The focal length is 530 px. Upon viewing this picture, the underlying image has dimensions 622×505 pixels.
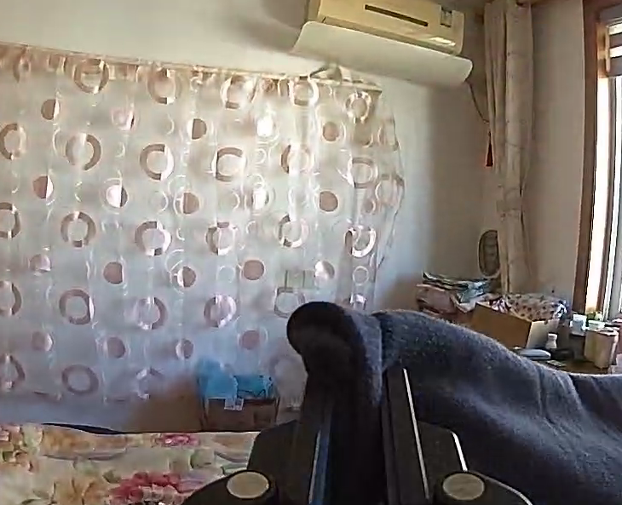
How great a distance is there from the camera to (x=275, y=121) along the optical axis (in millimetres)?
2289

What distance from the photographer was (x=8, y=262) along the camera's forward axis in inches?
74.99

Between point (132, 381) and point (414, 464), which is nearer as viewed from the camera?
point (414, 464)

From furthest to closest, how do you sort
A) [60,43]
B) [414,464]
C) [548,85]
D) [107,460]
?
[548,85] → [60,43] → [107,460] → [414,464]

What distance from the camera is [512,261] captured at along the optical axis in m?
2.393

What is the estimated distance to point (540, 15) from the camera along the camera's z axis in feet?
7.707

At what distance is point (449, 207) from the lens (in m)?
2.651

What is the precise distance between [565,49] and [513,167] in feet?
2.155

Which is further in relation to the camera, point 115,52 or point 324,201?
point 324,201

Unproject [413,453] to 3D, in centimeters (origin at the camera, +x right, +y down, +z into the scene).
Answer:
(1.8, 3.5, 8.7)

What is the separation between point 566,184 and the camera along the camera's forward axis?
2215 mm

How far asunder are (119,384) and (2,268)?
689 mm

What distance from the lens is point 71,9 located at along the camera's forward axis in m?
1.935

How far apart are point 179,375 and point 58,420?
1.898ft

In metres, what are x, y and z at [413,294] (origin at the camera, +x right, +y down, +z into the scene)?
(0.510, 0.208, 2.605)

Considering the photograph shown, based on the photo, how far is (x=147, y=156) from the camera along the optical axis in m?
2.097

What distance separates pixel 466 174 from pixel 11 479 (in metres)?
2.439

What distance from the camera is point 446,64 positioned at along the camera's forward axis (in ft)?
7.650

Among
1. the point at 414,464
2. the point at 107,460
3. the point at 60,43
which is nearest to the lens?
the point at 414,464

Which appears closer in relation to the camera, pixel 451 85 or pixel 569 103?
pixel 569 103

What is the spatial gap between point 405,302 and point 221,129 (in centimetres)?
121.2

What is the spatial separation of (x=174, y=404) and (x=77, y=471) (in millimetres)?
1037

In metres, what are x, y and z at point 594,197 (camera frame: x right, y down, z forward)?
(1.227, -0.243, 2.065)
